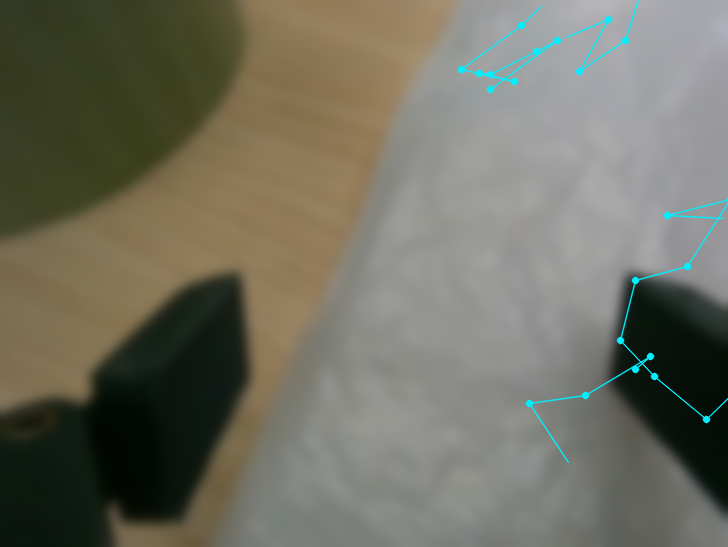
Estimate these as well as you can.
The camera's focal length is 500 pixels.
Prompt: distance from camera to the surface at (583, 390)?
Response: Its depth is about 10.8 cm.

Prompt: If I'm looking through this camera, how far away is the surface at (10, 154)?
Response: Its depth is about 13.3 cm.

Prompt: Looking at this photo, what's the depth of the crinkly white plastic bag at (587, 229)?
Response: Roughly 13.0 cm.

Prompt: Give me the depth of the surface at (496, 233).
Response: It's 13.2 cm away.

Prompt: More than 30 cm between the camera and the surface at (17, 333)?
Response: no

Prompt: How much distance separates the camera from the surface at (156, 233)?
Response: It's roughly 14.7 cm from the lens.

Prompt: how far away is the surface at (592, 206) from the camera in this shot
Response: Looks like 13.3 cm.

